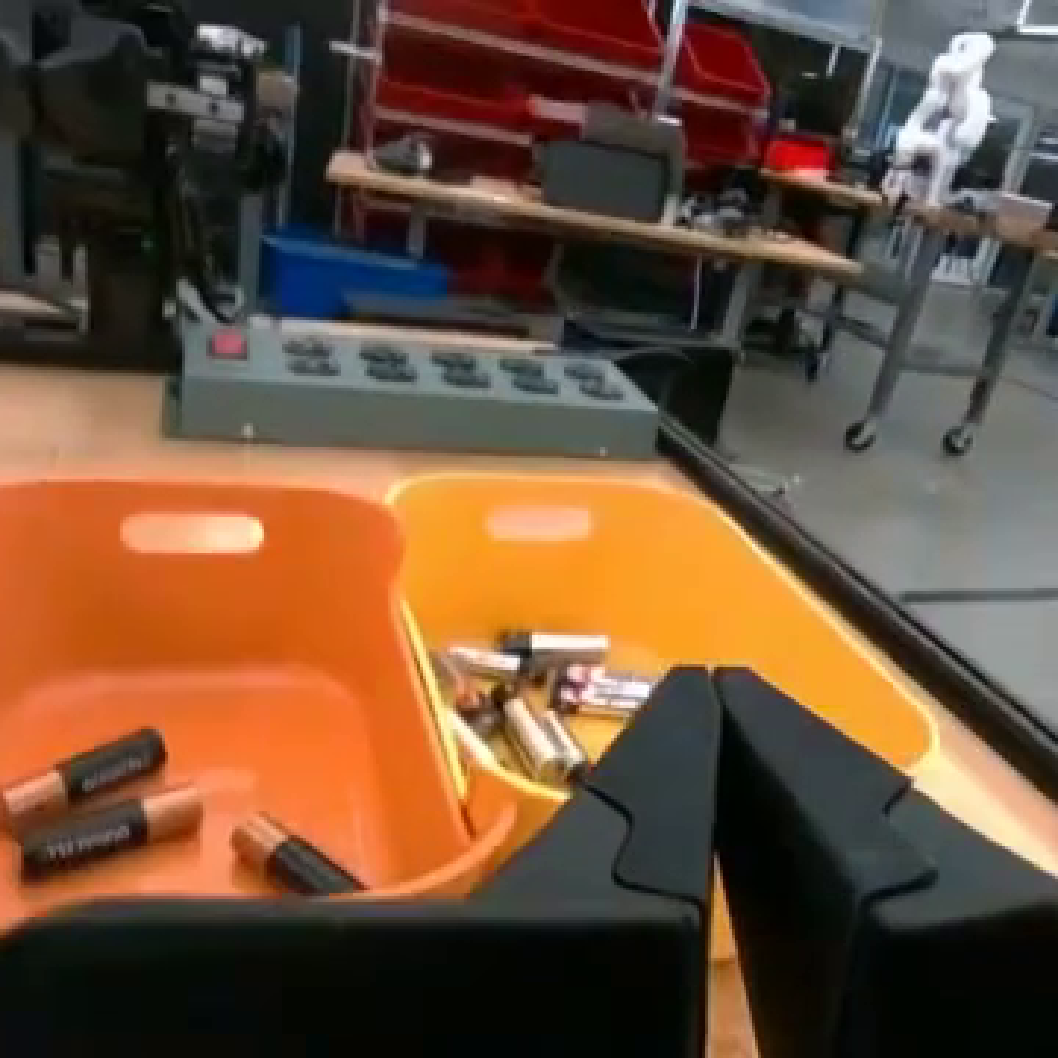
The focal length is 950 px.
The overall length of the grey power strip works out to 30.9 centimetres.
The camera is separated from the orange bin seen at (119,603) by 33.6 centimetres.
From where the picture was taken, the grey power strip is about 57.3 centimetres away.
